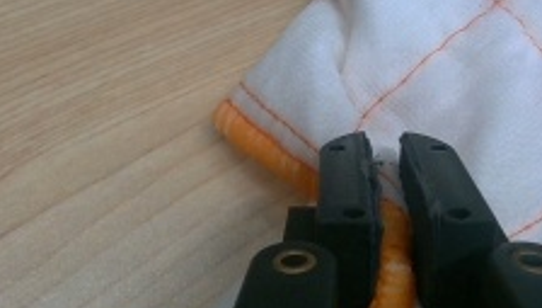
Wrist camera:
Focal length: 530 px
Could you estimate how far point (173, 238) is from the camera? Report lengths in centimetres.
about 11.8 centimetres
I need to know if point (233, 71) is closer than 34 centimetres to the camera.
yes
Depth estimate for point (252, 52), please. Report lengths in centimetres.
about 14.5 centimetres
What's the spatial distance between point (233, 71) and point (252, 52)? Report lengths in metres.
about 0.008 metres
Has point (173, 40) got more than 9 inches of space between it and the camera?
no
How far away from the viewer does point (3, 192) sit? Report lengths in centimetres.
about 12.5 centimetres
